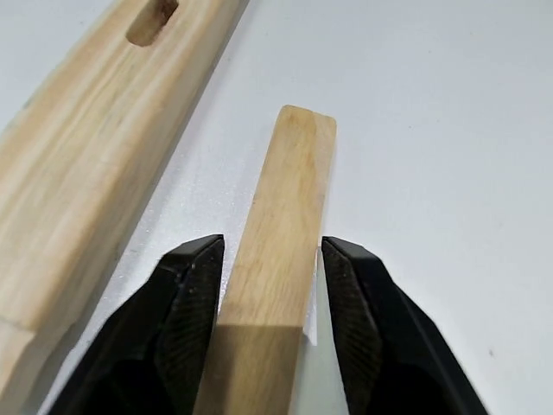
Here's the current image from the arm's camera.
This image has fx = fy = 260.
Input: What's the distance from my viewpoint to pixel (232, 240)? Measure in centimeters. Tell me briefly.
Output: The camera sees pixel (232, 240) at a depth of 10.6cm.
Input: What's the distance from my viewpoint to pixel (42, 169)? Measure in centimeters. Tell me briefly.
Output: The camera sees pixel (42, 169) at a depth of 8.1cm.
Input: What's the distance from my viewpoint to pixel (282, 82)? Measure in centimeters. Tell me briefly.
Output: The camera sees pixel (282, 82) at a depth of 13.4cm.
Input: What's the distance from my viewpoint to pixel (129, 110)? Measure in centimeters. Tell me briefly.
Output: The camera sees pixel (129, 110) at a depth of 9.3cm.
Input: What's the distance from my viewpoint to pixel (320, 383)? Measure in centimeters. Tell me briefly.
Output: The camera sees pixel (320, 383) at a depth of 9.1cm.
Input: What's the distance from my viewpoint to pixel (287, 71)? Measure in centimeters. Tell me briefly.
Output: The camera sees pixel (287, 71) at a depth of 13.7cm.
